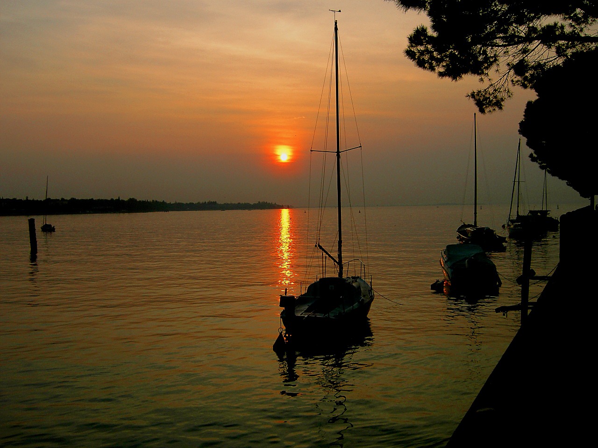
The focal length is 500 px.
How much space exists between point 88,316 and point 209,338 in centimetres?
837

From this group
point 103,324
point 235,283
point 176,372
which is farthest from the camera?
point 235,283

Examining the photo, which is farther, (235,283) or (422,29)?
(235,283)

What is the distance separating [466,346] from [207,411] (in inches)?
425

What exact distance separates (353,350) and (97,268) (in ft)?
117

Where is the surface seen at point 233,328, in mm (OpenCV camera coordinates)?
(-3008, 4807, 23094)

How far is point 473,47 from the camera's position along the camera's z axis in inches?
535

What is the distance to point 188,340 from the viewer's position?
69.1ft

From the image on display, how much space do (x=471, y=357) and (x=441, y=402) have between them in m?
4.79

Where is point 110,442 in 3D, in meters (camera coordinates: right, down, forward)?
(-4.38, 5.10, 11.73)

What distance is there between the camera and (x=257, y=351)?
19484mm

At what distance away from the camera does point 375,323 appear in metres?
24.0

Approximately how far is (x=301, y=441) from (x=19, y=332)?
16534 millimetres

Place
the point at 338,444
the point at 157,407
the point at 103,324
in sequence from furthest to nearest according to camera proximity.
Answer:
the point at 103,324, the point at 157,407, the point at 338,444

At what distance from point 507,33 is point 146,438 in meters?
13.5

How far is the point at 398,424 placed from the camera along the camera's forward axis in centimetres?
1252

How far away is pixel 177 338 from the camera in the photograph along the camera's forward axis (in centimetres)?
2145

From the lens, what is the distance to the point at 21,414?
1330 centimetres

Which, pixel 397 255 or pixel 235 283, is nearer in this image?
pixel 235 283

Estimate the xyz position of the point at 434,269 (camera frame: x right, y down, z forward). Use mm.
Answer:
(12012, 4087, 44750)

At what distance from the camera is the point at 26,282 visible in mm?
38781

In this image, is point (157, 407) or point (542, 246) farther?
point (542, 246)

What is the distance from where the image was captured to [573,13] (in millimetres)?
12258
